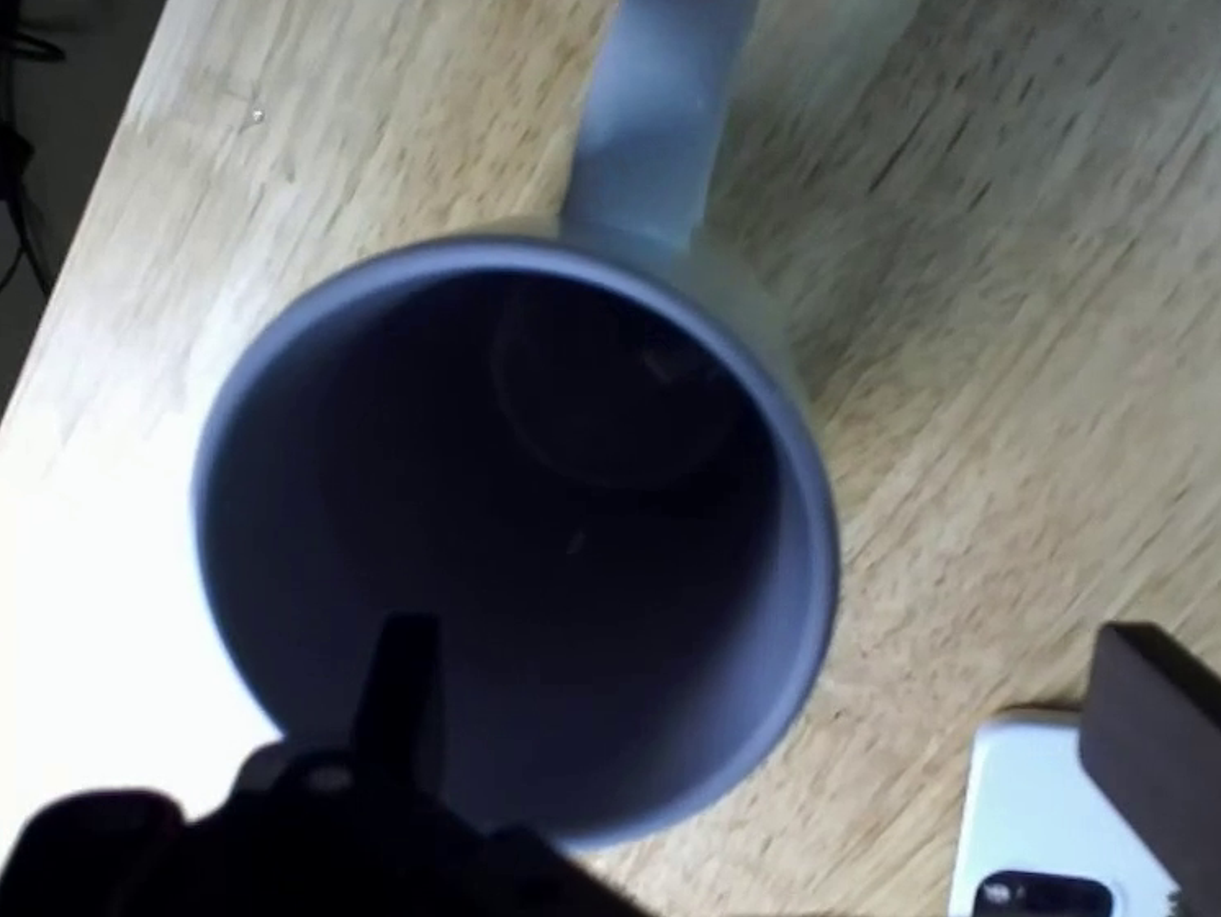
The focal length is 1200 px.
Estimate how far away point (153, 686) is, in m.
0.329
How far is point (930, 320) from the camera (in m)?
0.255
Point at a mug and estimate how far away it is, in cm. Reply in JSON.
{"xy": [508, 451], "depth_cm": 26.6}
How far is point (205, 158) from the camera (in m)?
0.273
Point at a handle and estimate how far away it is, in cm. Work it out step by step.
Location: (689, 0)
Edges: (596, 66), (727, 100)
Size in pixels = √((727 - 596)² + (100 - 66)²) = 135 px
True size ≈ 1.7 cm
Distance = focal length × true size / size in pixels = 1200 × 1.7 / 135 = 15.1 cm
